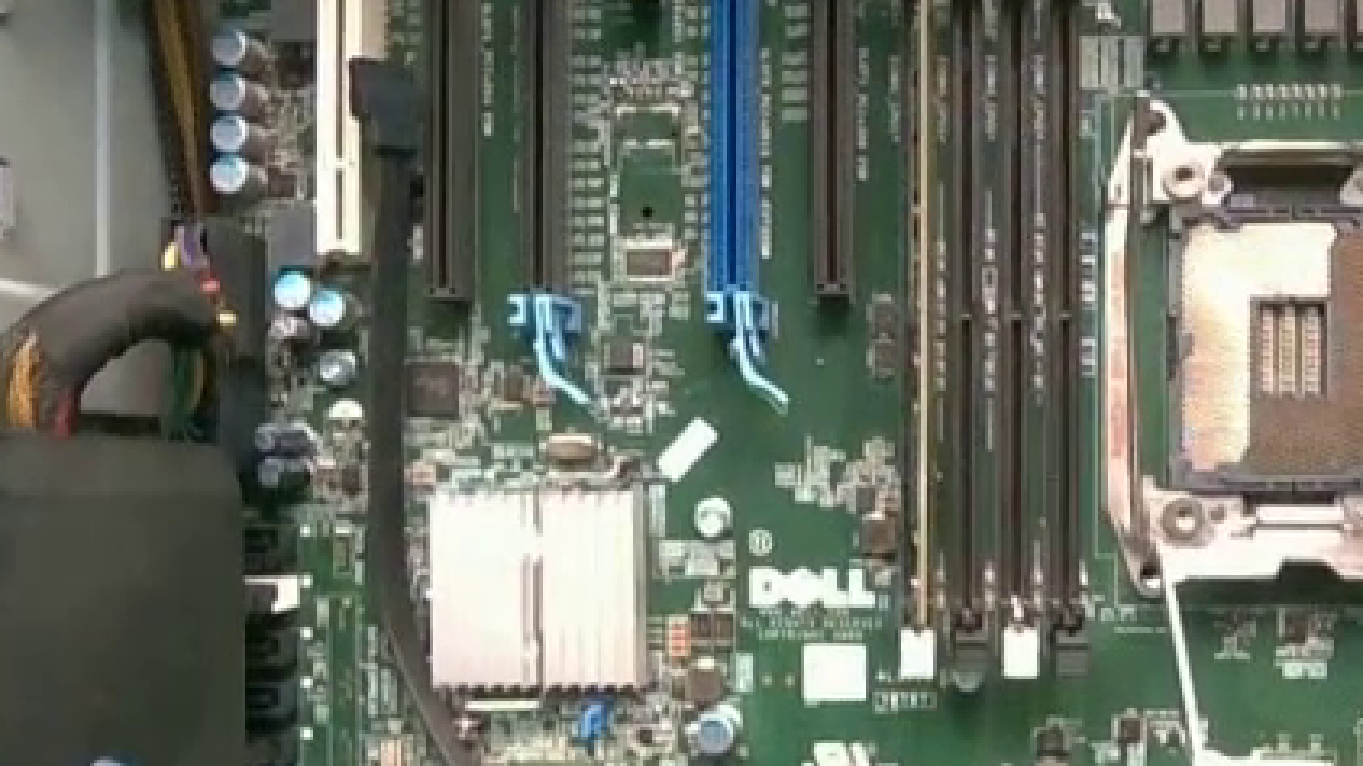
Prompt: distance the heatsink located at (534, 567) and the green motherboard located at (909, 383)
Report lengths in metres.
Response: 0.088

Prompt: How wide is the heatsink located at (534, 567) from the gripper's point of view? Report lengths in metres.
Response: 0.045

